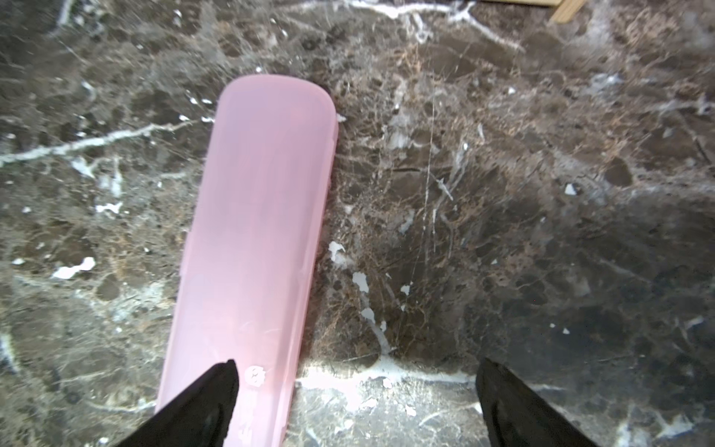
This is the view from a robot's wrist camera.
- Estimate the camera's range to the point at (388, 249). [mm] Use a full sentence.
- Relative to the camera, the point at (388, 249) sits at a depth of 157 millimeters.
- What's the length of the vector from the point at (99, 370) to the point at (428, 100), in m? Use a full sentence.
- Going straight from the point at (99, 370) to the point at (428, 100) covers 0.273 meters.
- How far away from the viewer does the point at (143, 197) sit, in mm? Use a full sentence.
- The z-distance from the camera to the point at (143, 197) is 173 millimeters.
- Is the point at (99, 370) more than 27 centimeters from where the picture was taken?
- no
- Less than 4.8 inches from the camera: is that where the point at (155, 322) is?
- no
